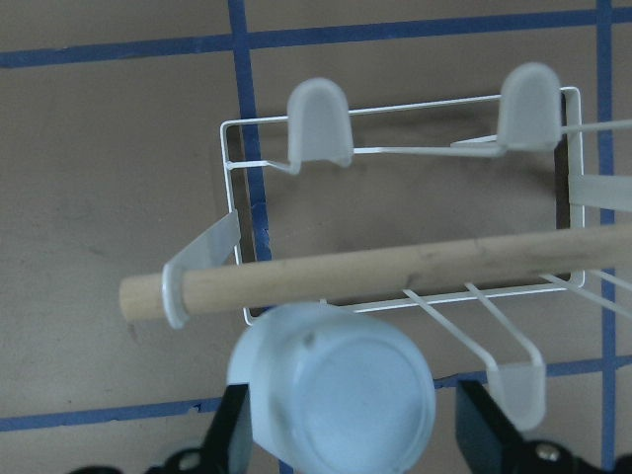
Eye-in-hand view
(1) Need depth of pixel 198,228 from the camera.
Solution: Pixel 198,228 sits about 303 millimetres away.
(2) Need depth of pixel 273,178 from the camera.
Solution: Pixel 273,178 sits about 300 millimetres away.
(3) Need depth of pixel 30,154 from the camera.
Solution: Pixel 30,154 sits about 292 millimetres away.
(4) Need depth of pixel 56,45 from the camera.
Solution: Pixel 56,45 sits about 283 millimetres away.
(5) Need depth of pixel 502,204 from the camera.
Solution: Pixel 502,204 sits about 311 millimetres away.
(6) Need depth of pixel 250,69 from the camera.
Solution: Pixel 250,69 sits about 291 millimetres away.
